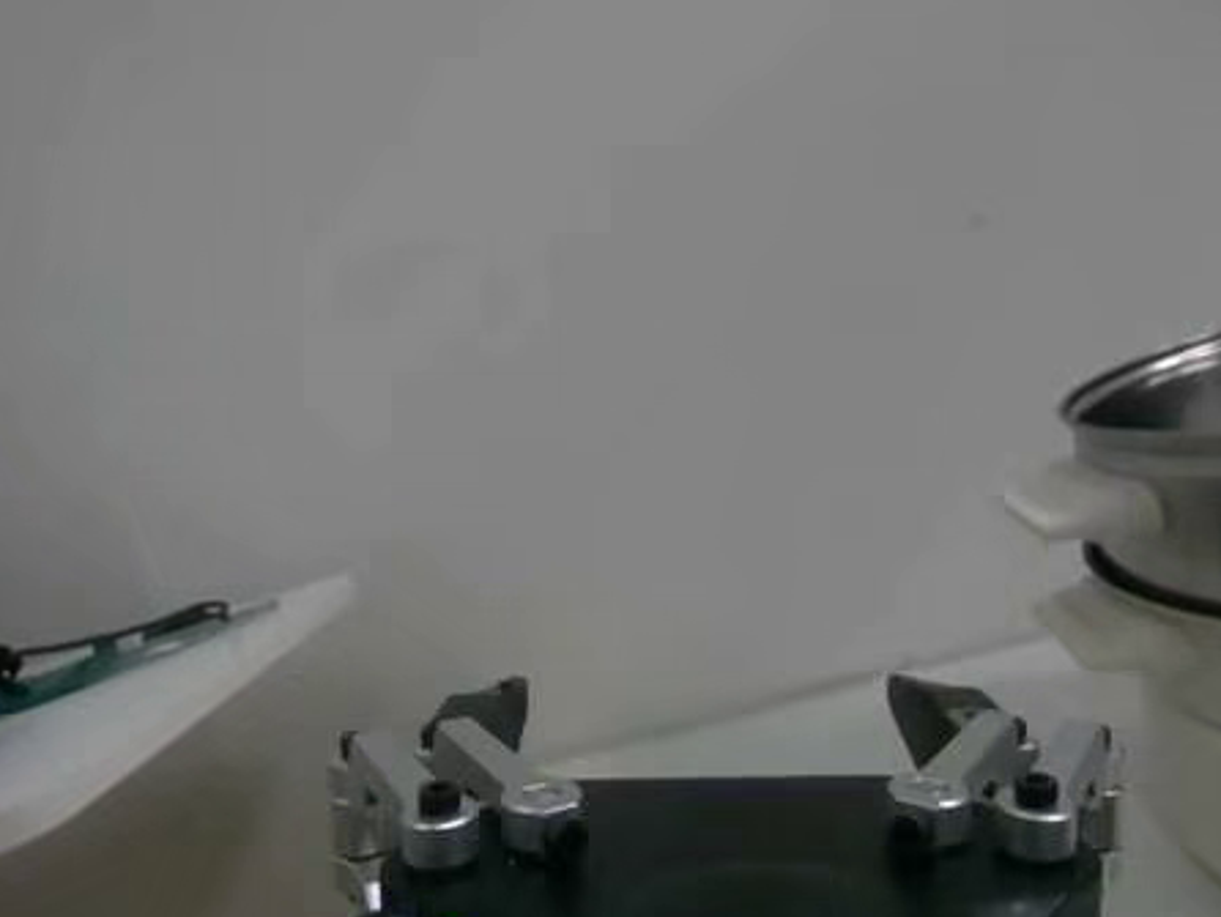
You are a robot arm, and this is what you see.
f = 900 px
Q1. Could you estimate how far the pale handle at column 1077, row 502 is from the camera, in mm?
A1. approximately 370 mm

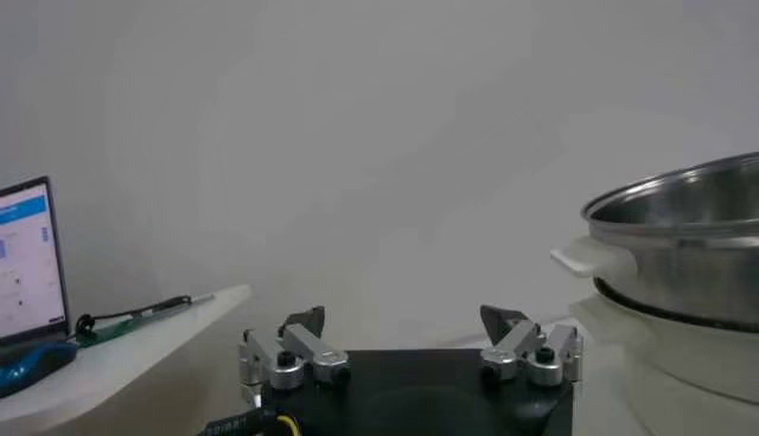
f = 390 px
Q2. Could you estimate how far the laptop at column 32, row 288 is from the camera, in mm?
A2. approximately 598 mm

